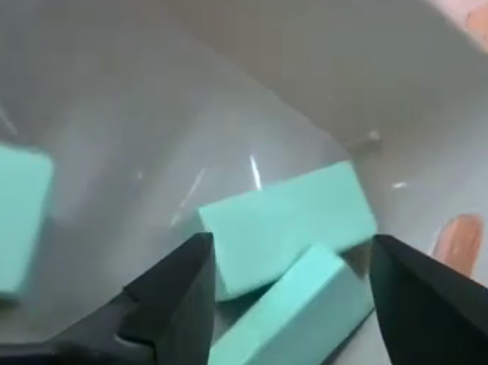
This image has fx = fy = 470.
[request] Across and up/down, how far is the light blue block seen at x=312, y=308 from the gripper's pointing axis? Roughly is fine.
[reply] right 1 centimetre, down 3 centimetres
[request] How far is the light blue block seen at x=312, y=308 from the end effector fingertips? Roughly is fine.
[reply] approx. 4 centimetres
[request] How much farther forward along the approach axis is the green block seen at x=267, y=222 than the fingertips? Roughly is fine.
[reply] approx. 4 centimetres
